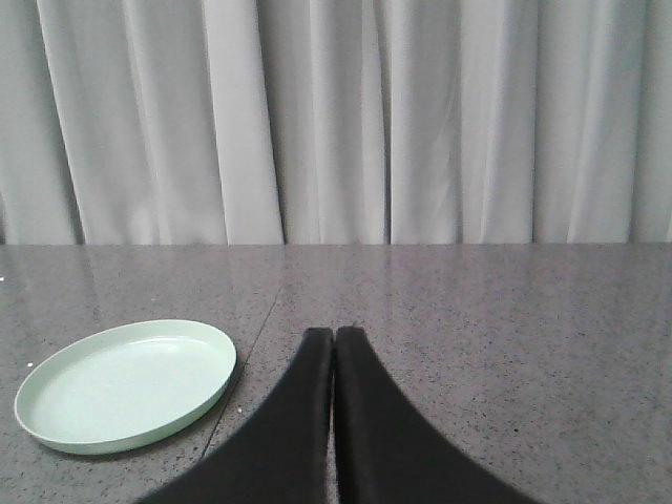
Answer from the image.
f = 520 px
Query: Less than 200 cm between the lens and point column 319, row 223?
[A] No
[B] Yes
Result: [B]
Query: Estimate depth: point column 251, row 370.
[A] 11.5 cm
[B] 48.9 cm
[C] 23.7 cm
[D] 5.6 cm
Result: [B]
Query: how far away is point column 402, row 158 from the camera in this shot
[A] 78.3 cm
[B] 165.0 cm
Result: [A]
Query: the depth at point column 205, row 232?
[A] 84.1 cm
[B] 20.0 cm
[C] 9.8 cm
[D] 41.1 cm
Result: [A]
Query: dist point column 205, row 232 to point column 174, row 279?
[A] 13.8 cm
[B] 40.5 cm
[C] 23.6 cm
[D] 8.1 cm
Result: [A]
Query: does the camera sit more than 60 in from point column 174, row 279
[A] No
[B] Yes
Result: [A]
